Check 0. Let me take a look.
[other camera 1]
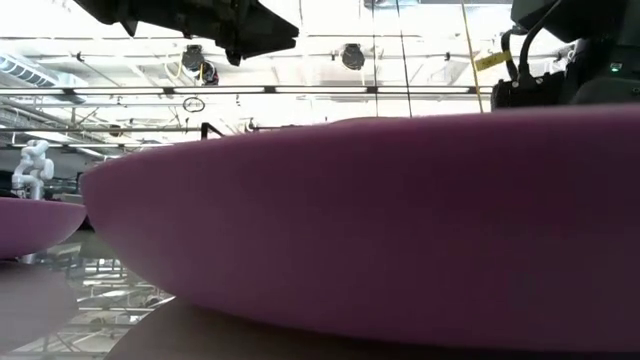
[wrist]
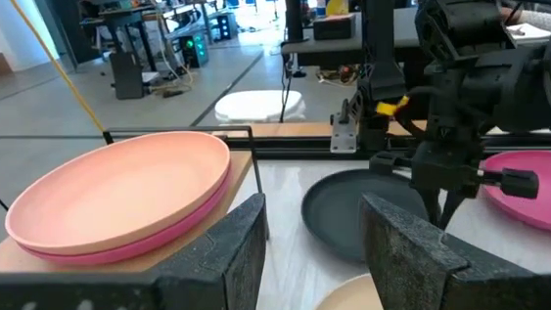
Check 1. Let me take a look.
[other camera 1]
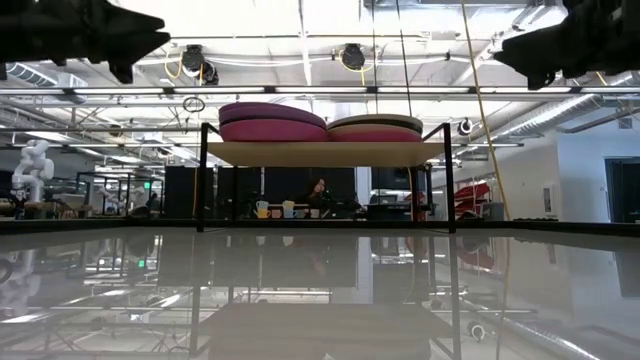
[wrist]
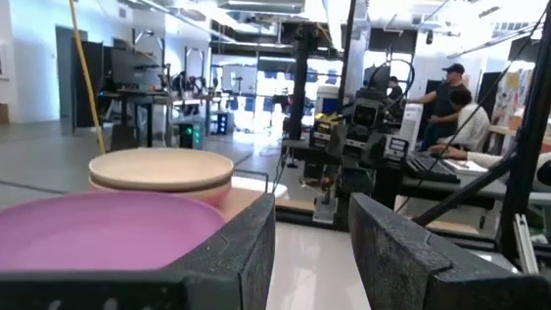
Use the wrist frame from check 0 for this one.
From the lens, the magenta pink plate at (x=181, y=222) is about 254 mm away.
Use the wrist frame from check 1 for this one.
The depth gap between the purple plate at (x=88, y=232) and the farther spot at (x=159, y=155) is 218 mm.
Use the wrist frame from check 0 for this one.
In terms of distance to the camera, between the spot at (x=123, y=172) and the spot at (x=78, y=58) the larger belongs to the spot at (x=78, y=58).
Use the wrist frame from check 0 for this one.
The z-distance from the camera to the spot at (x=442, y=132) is 338 mm.
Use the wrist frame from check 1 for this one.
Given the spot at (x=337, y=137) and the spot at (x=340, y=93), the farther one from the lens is the spot at (x=340, y=93).
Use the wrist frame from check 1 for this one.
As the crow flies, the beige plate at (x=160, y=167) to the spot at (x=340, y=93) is 704 mm.
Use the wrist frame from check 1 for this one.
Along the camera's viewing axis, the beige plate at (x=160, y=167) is 499 mm out.
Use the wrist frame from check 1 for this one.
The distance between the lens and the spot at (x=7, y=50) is 4923 mm.
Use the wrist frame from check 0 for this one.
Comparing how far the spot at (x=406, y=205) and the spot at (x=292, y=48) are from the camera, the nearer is the spot at (x=406, y=205).
